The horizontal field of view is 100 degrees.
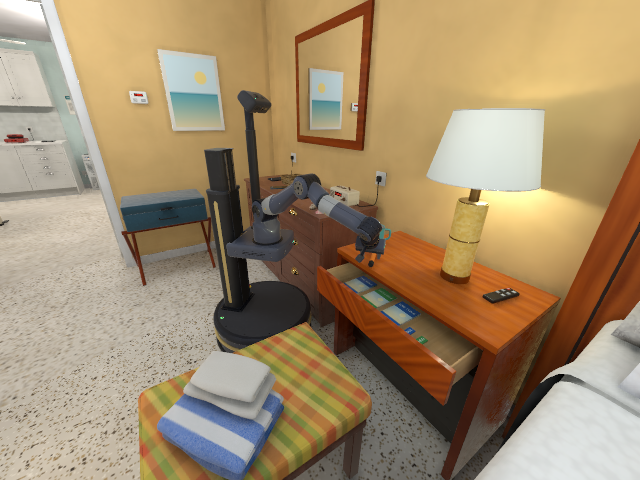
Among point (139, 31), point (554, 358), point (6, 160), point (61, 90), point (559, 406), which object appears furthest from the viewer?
point (61, 90)

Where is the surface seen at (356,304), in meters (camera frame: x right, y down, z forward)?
(0.145, 0.256, 1.066)

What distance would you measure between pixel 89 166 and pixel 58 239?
8.946 feet

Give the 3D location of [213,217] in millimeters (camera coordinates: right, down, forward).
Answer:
(-547, -115, 1378)

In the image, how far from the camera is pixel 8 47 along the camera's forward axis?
14.004 feet

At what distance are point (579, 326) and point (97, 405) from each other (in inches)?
81.80

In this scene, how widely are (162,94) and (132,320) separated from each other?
1.824 meters

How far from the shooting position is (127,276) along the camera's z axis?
2409 mm

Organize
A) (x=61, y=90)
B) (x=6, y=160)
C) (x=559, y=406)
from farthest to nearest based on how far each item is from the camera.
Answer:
(x=61, y=90) → (x=6, y=160) → (x=559, y=406)

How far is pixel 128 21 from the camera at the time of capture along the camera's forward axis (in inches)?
78.60

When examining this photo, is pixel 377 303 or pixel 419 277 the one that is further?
pixel 377 303

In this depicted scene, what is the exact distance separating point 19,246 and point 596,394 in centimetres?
454.7

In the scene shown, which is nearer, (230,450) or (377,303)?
(230,450)

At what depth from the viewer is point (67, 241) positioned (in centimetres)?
307.3

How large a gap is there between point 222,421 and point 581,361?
93.8 cm

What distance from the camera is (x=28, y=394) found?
137.5 centimetres

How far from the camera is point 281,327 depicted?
147.8 centimetres

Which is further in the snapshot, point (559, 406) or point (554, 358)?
point (554, 358)

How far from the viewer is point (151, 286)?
2270 millimetres

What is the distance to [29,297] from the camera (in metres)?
2.113

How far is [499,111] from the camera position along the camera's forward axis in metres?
0.764

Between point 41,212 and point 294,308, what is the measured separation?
471.1cm

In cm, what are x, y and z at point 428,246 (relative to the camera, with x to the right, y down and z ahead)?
(56.1, 3.4, 138.9)
